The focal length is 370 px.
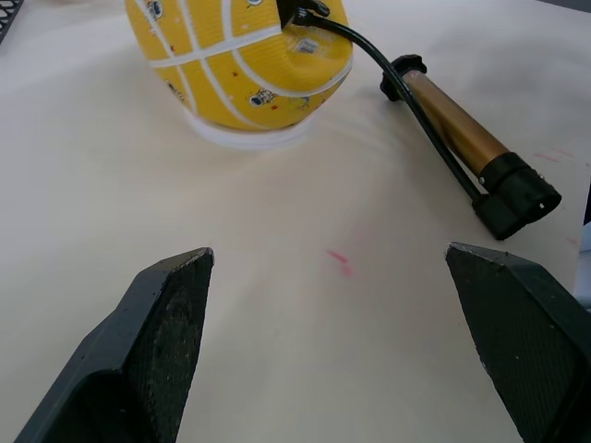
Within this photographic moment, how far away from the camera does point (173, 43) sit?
0.702 ft

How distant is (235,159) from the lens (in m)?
0.27

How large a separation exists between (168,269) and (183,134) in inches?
8.94

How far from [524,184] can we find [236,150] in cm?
19.7

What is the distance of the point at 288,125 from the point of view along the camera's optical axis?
11.41 inches

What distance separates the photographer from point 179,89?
0.24m

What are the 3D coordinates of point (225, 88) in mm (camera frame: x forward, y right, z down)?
(223, -42, -81)

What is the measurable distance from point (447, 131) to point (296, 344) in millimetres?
202

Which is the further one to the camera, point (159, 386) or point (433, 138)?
point (433, 138)

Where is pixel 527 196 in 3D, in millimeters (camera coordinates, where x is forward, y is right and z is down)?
(222, 144, -15)

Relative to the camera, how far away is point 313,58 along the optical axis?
0.25 metres

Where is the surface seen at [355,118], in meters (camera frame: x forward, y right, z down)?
(0.321, 0.053, -0.090)

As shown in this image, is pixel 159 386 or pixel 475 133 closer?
pixel 159 386

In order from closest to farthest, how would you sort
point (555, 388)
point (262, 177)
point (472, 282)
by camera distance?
point (555, 388)
point (472, 282)
point (262, 177)

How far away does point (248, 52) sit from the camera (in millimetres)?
202

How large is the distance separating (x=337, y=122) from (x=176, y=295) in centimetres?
26.7

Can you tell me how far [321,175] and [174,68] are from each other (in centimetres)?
12.1

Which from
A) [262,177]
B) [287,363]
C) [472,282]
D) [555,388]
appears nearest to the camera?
[555,388]

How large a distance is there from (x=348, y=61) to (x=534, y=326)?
246 mm

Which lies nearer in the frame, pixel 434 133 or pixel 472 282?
pixel 472 282

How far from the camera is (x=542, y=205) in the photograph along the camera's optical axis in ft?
0.72

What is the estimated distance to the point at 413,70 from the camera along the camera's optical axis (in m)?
0.33

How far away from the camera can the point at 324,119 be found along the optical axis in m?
0.32
